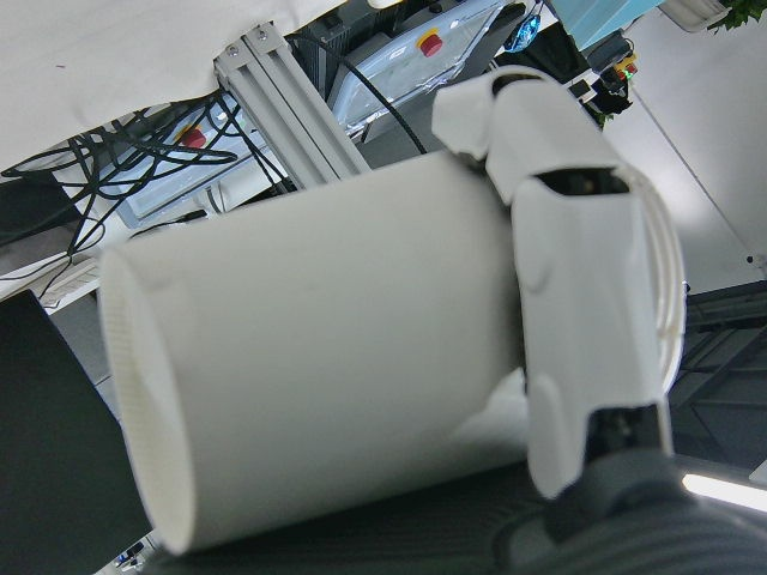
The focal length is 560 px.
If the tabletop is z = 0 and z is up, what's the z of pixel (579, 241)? About 28.0 cm.
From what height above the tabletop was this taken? About 26.8 cm.
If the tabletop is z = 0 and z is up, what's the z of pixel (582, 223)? About 27.8 cm.
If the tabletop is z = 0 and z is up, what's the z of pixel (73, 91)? About 0.0 cm.
